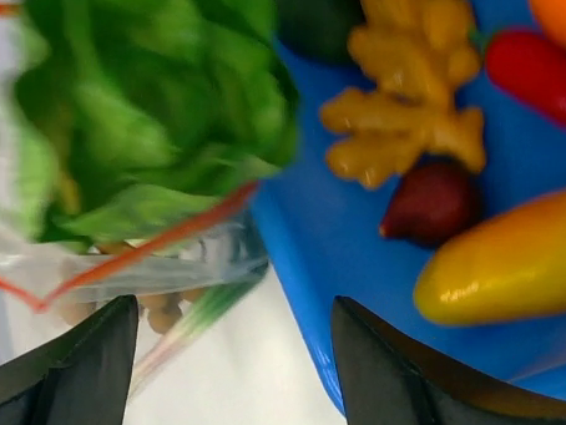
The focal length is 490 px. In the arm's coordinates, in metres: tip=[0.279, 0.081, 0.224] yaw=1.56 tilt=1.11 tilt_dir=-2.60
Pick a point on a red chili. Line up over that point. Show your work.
Red chili: at (564, 82)
Where the gripper would land: (444, 280)
Error right in the image ≈ 0.048 m
Error up in the image ≈ 0.098 m
Image right, in the arm's axes = (cos(yaw), sin(yaw)) = (cos(1.56), sin(1.56)) = (0.011, 1.000)
Image up, in the arm's axes = (-sin(yaw), cos(yaw)) = (-1.000, 0.011)
Move = error right · image right + error up · image up = 0.048 · (0.011, 1.000) + 0.098 · (-1.000, 0.011) = (-0.097, 0.049) m
New position = tip + move = (0.279, 0.081) + (-0.097, 0.049) = (0.182, 0.130) m
Length of the move = √((-0.097)² + 0.049²) = 0.109 m
Lined up to begin with (within 0.02 m)? 0.109 ≥ 0.02, so no
